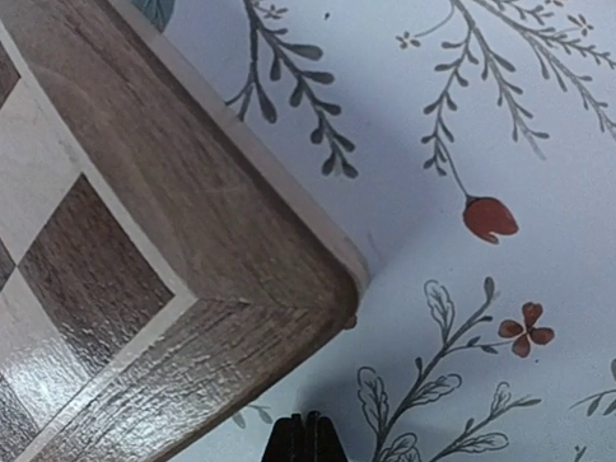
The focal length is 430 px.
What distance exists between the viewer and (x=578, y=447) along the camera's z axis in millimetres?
85

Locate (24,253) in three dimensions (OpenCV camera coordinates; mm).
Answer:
(-60, 5, 79)

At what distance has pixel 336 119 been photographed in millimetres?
90

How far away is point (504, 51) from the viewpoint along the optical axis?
0.081 m

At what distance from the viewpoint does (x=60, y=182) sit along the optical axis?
0.075m

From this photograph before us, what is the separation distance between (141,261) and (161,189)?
1.3 centimetres

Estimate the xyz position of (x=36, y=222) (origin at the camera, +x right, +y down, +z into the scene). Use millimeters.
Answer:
(-56, -1, 77)

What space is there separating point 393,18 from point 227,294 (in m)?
0.066

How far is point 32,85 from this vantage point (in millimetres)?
74

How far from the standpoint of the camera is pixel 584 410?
0.084 m

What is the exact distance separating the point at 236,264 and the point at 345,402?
4.7cm

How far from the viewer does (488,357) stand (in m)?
0.088

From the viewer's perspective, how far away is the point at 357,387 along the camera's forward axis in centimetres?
9.5

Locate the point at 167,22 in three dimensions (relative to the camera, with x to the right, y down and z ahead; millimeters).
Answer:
(-35, -52, 96)

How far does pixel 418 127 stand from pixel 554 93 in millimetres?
32

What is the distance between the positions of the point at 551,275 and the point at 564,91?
0.130 feet

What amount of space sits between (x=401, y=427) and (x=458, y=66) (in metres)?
0.082

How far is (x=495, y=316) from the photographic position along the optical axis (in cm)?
8.7
